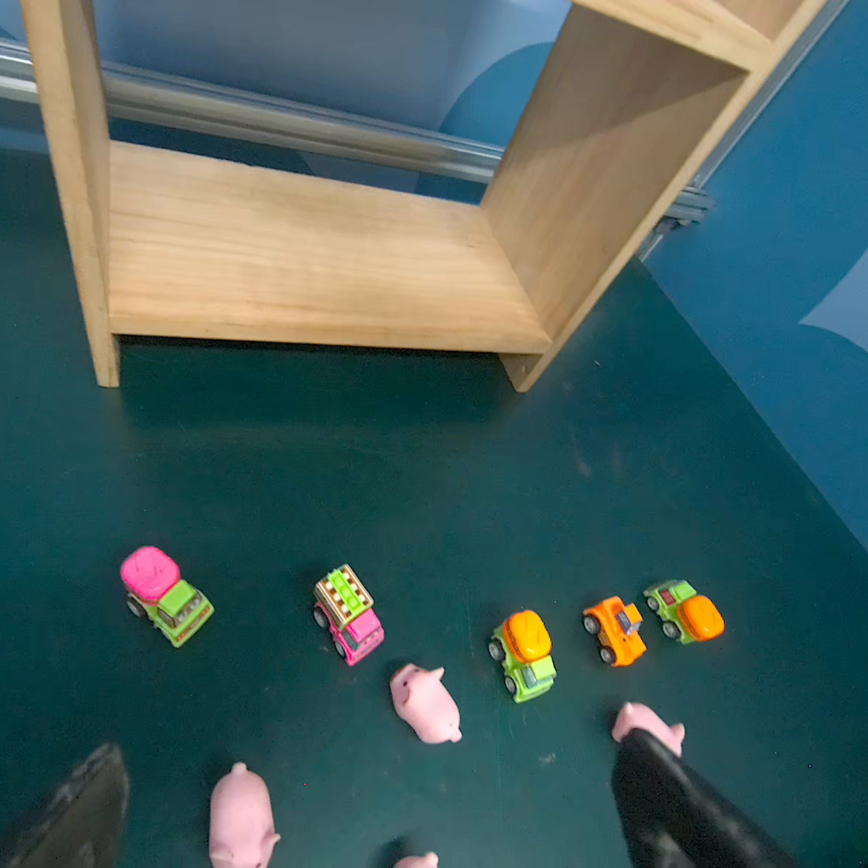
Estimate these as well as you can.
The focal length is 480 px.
Do the fingers need to come up or go down in the wrist cam's view to aim at the pink pig at [244, 836]?
a) down
b) up
Answer:
a
How far to the left or right of where the gripper is pointing is the pink truck?
Answer:
0.9 centimetres left
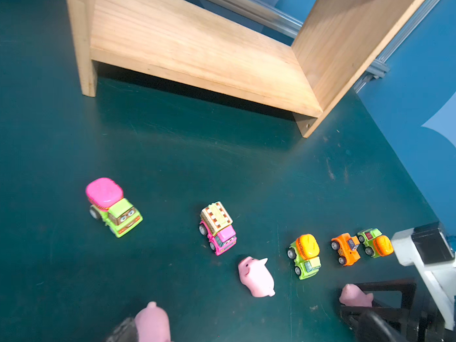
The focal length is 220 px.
How far to the left or right of where the gripper is pointing is the pink truck?
a) 3.1 centimetres left
b) 3.1 centimetres right
Answer:
a
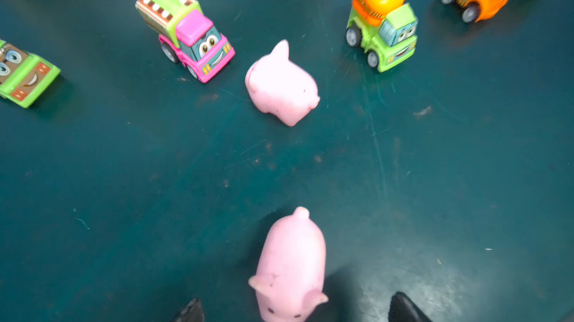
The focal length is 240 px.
How far to the left or right of where the gripper is pointing is the pink pig at [286, 283]?
Answer:
0.2 centimetres left
